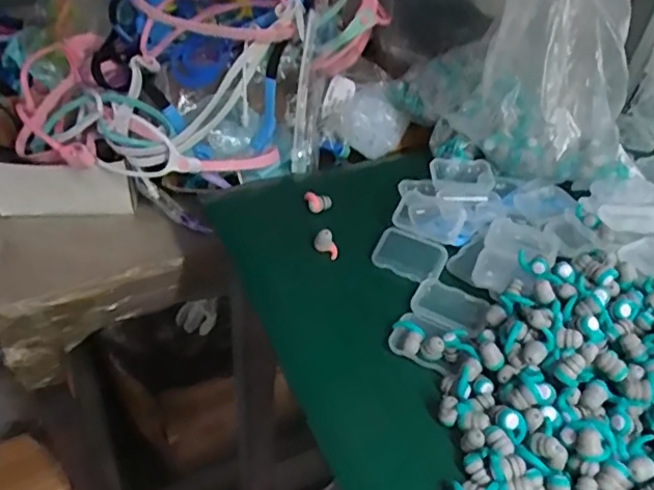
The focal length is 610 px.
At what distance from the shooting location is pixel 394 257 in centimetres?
48.6

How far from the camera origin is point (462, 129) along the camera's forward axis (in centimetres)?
54.6

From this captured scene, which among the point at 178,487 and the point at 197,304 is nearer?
the point at 197,304

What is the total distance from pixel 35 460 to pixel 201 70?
1.851 feet

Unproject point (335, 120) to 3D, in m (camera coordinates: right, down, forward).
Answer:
(0.009, -0.126, 0.619)

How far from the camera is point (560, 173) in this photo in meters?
0.541

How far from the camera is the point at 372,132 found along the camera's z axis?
622 millimetres

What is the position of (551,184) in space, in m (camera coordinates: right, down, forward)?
(0.201, -0.054, 0.545)

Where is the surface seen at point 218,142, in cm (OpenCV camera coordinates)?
(-11.1, -10.4, 62.2)

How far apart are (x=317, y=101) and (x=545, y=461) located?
15.17 inches

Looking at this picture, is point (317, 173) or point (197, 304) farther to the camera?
point (197, 304)

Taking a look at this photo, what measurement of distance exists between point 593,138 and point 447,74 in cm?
14.8

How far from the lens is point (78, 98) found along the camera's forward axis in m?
0.570

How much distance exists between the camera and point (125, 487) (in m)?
0.973

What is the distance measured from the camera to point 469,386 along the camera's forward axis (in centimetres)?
39.6

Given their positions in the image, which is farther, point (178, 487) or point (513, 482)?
point (178, 487)

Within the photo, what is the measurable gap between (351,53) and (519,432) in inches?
16.37

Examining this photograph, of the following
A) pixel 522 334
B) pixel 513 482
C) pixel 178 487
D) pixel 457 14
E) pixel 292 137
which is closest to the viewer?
pixel 513 482

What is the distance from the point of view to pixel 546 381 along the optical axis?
15.24 inches

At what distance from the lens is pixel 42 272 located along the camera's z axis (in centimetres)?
60.4

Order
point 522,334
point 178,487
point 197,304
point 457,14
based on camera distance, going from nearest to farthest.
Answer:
point 522,334
point 457,14
point 197,304
point 178,487

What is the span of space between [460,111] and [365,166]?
10.5 centimetres

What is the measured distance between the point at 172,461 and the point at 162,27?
0.716 metres
